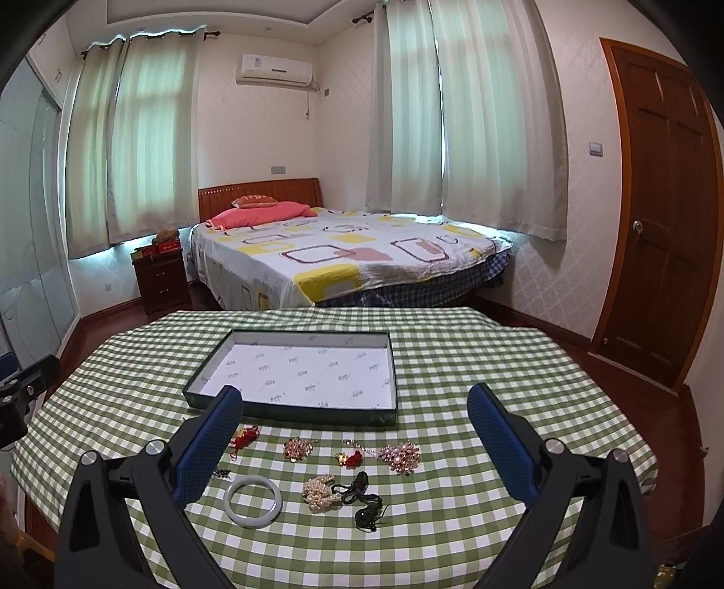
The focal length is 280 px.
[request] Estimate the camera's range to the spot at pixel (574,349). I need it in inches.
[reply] 52.1
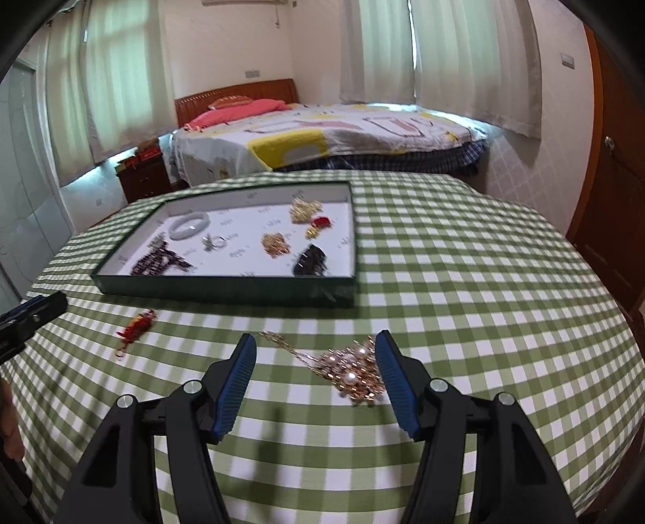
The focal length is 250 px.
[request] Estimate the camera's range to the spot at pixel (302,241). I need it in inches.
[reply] 11.2
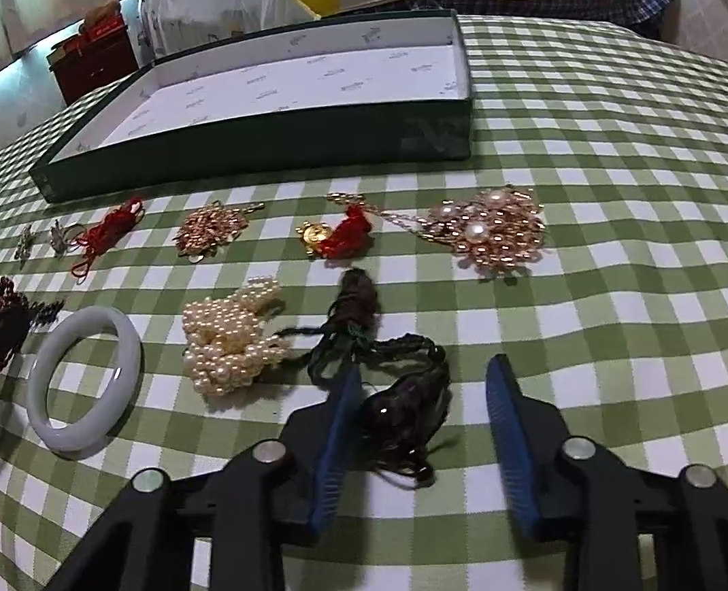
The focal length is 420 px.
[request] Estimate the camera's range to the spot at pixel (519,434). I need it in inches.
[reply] 3.3
